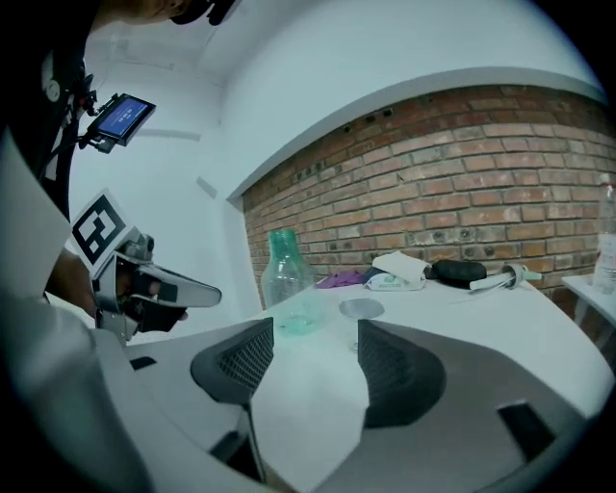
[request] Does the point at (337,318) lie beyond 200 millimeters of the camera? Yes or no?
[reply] Yes.
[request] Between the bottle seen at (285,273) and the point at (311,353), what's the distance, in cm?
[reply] The distance is about 16.5 centimeters.
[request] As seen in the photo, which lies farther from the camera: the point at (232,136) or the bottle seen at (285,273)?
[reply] The point at (232,136) is farther.
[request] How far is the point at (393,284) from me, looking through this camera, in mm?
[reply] Close to 416 millimeters.
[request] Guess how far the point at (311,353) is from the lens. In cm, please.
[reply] I'd estimate 23.9 centimeters.
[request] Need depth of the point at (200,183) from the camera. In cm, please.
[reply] It's roughly 105.3 centimeters from the lens.
